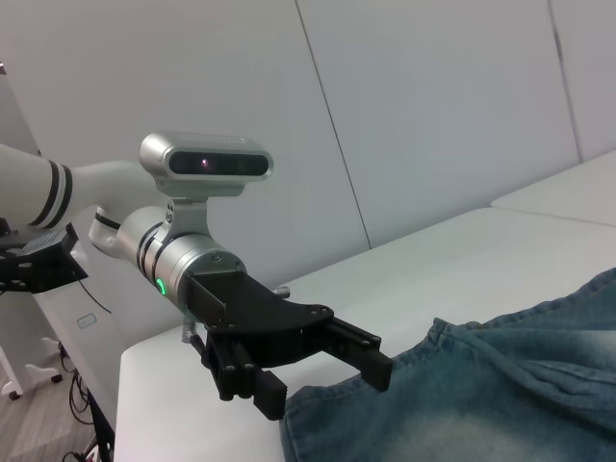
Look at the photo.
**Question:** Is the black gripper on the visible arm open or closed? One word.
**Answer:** open

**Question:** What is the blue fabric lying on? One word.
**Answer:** table

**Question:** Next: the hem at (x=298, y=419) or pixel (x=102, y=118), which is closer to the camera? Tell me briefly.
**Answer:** The hem at (x=298, y=419) is the nearer one.

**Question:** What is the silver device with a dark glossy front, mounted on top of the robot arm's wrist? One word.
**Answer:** camera

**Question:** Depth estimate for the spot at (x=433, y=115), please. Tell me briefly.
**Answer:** About 35.7 in.

